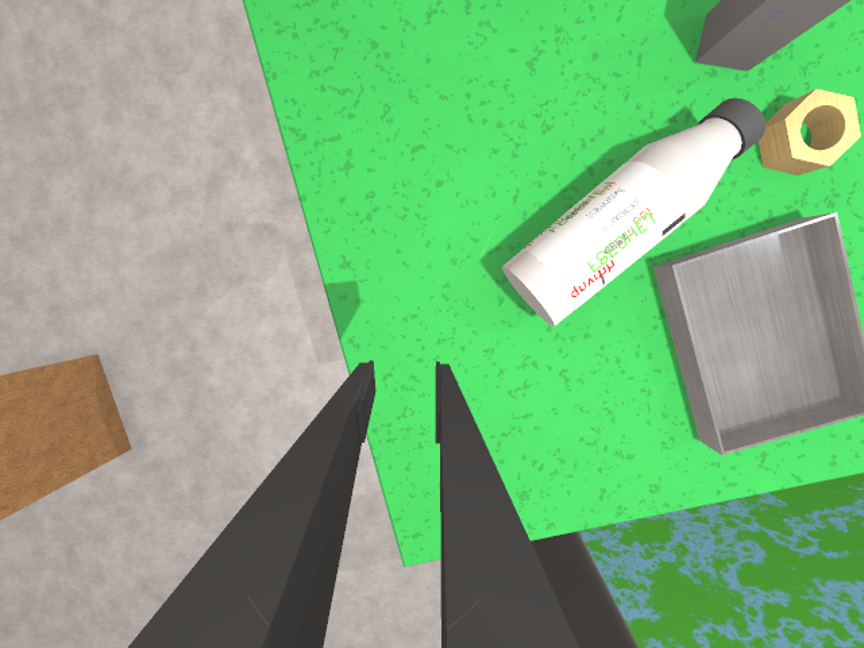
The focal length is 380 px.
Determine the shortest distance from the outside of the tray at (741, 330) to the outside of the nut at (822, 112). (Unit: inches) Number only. 1.1
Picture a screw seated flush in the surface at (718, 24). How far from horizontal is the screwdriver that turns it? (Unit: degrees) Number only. 0
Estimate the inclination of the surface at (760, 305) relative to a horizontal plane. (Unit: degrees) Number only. 0
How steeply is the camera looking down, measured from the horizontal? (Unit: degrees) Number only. 83
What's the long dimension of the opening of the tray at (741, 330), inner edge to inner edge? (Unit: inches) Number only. 4.8
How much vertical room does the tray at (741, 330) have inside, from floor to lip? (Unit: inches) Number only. 0.8
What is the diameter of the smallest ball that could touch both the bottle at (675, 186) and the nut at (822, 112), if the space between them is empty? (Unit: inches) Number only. 0.9
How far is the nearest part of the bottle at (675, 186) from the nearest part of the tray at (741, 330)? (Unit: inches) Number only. 0.7
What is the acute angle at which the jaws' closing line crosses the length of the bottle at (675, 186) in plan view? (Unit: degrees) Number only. 41
